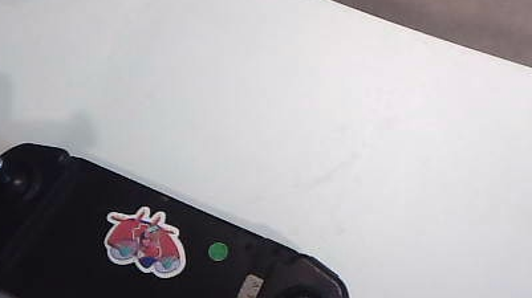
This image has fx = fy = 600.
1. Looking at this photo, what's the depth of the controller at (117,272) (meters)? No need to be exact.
0.31 meters
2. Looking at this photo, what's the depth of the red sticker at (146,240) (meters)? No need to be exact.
0.31 meters
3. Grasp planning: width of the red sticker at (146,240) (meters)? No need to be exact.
0.03 meters
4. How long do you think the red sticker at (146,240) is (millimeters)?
43 millimeters
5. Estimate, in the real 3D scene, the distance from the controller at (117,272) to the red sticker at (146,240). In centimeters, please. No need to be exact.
2 centimeters
